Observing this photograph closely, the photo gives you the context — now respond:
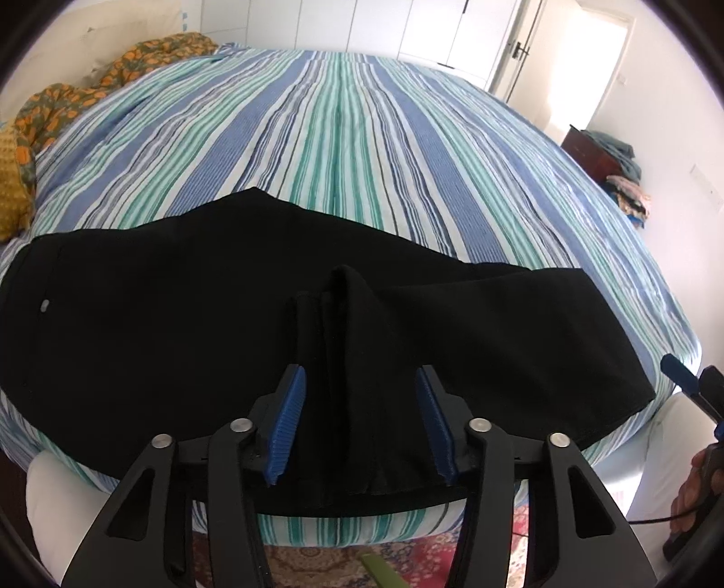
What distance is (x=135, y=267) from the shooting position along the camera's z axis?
0.556 feet

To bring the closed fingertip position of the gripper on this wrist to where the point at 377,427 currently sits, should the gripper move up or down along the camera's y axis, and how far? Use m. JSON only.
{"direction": "down", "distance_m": 0.031}

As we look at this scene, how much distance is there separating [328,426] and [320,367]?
3.4 centimetres

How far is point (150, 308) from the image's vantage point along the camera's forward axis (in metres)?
0.16

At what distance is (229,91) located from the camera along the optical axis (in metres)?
0.46

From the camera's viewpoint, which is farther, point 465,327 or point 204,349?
point 465,327

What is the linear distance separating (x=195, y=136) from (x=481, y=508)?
0.49 metres

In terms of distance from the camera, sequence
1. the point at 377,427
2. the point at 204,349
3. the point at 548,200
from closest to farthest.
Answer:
the point at 377,427 < the point at 204,349 < the point at 548,200

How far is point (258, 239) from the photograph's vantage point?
0.684 feet

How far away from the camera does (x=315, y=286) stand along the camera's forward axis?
0.19 m

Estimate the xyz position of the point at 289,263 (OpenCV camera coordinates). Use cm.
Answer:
(-5.1, -2.5, 20.1)

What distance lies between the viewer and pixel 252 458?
0.06 meters

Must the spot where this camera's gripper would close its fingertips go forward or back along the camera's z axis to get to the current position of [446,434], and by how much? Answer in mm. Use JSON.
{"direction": "back", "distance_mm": 59}

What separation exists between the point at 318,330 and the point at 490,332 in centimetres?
11.6

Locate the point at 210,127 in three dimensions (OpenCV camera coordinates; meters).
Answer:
(-0.239, -0.274, 0.340)

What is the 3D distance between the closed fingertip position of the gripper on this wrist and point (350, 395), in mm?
14

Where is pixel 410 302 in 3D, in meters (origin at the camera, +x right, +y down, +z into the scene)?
(0.034, 0.003, 0.182)

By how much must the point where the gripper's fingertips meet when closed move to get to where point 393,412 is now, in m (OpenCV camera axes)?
(0.019, 0.026, 0.009)

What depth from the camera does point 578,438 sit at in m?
0.14

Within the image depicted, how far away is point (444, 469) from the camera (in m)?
0.07

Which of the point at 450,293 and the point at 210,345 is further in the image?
the point at 450,293

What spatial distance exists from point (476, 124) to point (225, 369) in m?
0.72

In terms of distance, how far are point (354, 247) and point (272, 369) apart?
117mm

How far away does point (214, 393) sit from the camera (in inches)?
5.40

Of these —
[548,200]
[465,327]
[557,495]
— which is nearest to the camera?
[557,495]

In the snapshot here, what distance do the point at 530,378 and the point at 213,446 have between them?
0.19 meters
